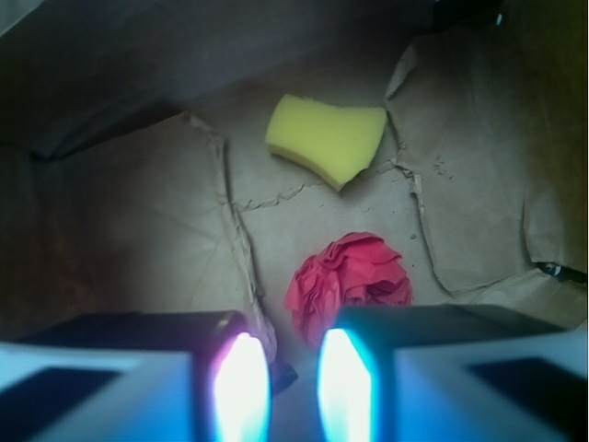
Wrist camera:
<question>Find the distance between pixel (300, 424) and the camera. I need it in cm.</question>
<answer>Somewhere near 16.0 cm.</answer>
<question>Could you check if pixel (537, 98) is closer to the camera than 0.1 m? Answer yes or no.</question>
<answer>No.</answer>
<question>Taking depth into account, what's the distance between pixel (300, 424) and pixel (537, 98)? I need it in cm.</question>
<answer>roughly 21.8 cm</answer>
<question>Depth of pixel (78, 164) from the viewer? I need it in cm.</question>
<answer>About 17.1 cm.</answer>
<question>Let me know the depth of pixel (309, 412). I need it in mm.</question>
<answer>161 mm or so.</answer>
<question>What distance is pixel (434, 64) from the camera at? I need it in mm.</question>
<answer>About 168 mm from the camera.</answer>
